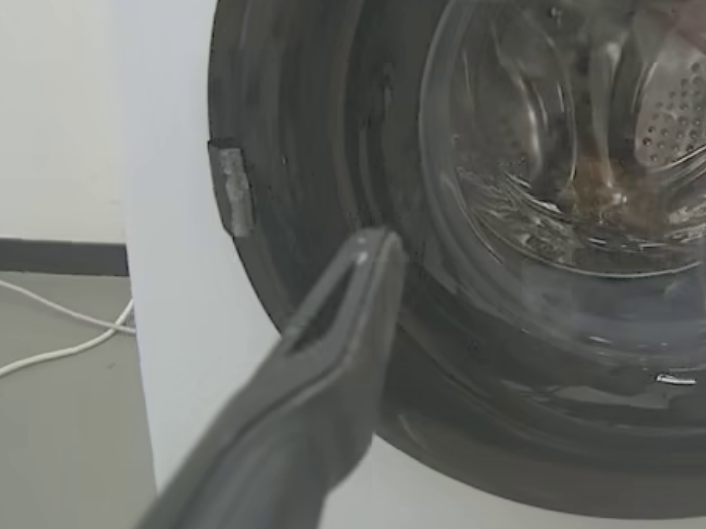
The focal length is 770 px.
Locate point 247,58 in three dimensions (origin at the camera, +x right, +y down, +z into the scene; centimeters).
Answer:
(-4.8, -9.8, 38.1)

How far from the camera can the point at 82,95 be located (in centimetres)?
113.7

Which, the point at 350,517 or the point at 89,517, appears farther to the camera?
the point at 89,517

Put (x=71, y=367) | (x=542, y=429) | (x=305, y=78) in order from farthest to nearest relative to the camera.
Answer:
(x=71, y=367), (x=542, y=429), (x=305, y=78)

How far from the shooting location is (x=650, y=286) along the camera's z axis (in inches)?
19.01

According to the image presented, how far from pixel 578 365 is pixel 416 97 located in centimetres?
19.6

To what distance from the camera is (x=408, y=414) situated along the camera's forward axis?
1.552 feet

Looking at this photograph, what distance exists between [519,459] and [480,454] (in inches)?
0.98

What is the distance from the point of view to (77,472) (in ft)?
3.047

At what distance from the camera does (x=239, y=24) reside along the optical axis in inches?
14.75

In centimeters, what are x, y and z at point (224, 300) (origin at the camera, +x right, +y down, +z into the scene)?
(-7.1, 1.9, 48.7)

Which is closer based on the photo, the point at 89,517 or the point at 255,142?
the point at 255,142

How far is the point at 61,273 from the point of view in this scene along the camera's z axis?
1300mm

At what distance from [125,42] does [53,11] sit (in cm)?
74.2

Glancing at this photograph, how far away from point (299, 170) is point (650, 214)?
0.223m

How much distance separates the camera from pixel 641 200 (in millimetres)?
464

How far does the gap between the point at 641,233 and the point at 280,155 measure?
9.14 inches

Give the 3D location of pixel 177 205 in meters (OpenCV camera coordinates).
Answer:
(-0.092, -0.034, 0.457)

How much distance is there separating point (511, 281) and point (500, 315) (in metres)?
0.023

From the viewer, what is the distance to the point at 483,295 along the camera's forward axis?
462mm

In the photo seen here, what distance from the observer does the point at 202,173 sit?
17.44 inches

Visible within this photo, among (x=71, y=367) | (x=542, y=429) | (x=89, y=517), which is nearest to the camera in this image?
(x=542, y=429)

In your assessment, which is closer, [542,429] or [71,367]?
[542,429]
